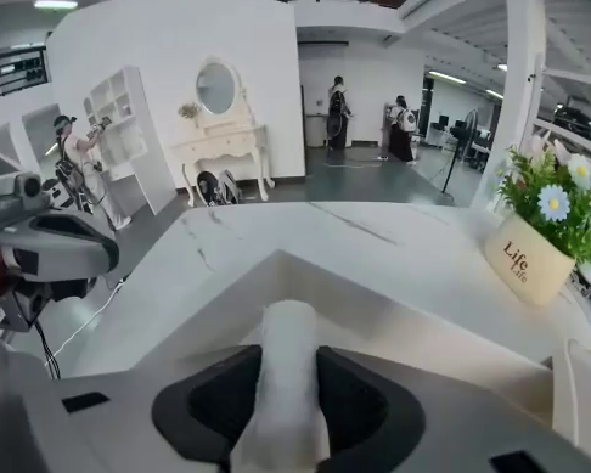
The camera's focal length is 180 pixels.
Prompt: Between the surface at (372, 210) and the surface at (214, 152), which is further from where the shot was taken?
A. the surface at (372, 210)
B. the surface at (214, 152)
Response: B

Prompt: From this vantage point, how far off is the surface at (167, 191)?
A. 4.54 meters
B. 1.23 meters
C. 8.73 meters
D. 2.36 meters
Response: D

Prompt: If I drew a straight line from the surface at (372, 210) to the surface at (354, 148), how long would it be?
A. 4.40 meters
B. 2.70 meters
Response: A

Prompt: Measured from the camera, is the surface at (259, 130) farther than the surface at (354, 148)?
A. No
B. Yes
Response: A

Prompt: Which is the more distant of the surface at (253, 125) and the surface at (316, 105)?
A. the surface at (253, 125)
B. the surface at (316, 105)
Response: B

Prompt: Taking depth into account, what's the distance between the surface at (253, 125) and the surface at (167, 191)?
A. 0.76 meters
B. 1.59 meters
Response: B

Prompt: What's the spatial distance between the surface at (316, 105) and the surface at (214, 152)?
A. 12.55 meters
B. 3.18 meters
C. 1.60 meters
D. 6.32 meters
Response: B

